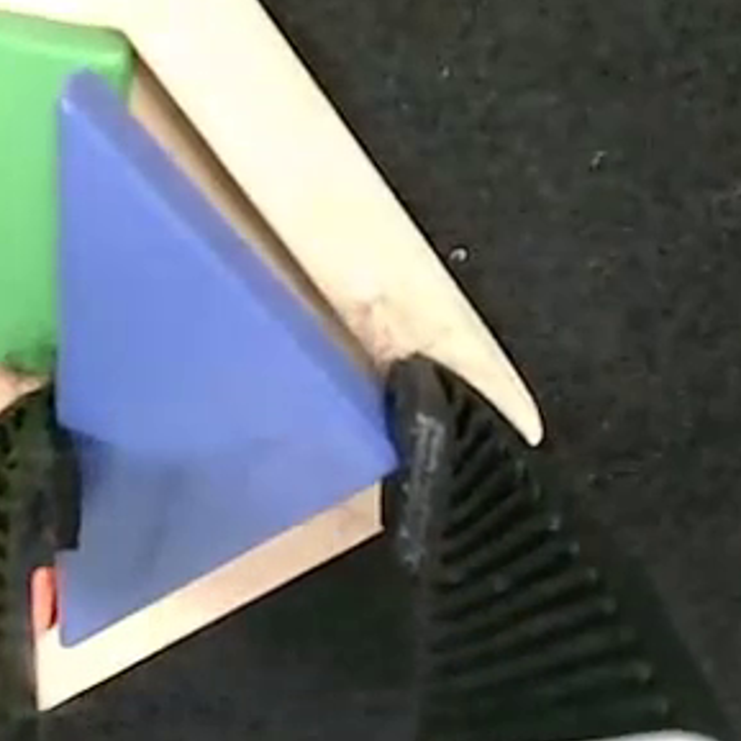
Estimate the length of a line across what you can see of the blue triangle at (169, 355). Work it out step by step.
True size ≈ 3.1 cm
Edges: (57, 358), (354, 351)
Size in the image = sqrt((354 - 57)^2 + (358 - 351)^2) = 297 px
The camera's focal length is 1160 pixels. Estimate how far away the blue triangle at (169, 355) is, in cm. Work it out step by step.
Distance from the camera = focal length * true size / size in the image = 1160 * 3.1 / 297 = 12.1 cm
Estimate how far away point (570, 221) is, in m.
0.130
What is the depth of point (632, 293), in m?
0.135
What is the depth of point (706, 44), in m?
0.122
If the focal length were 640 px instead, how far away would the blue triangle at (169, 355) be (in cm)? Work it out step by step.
Distance from the camera = focal length * true size / size in the image = 640 * 3.1 / 297 = 6.7 cm
